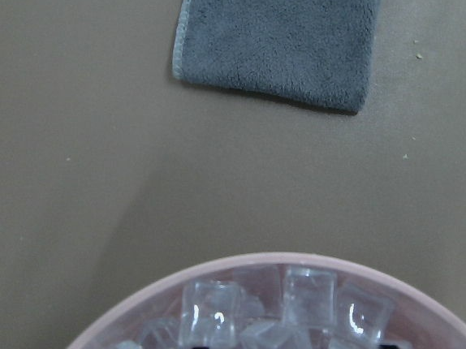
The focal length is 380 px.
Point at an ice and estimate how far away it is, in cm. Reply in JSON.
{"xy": [309, 288], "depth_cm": 17.2}
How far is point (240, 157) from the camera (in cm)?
23.6
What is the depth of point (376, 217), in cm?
23.6
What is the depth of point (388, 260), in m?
0.233
